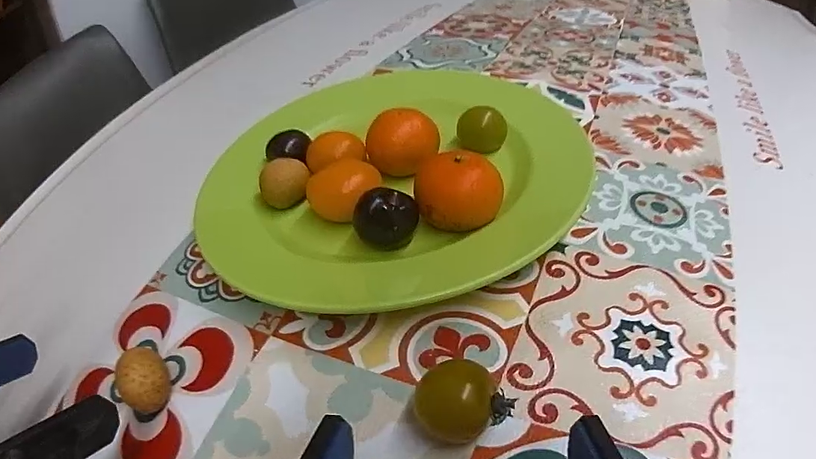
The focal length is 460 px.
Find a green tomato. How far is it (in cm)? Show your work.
Position in the image: (456, 400)
Endpoints: (421, 429), (492, 373)
Size in pixels = sqrt((492 - 421)^2 + (429 - 373)^2) = 90 px
True size: about 2.9 cm
Depth = focal length * true size / size in pixels = 460 * 2.9 / 90 = 14.8 cm
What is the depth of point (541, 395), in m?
0.164
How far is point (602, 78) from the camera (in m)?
0.335
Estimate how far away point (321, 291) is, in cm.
17.5
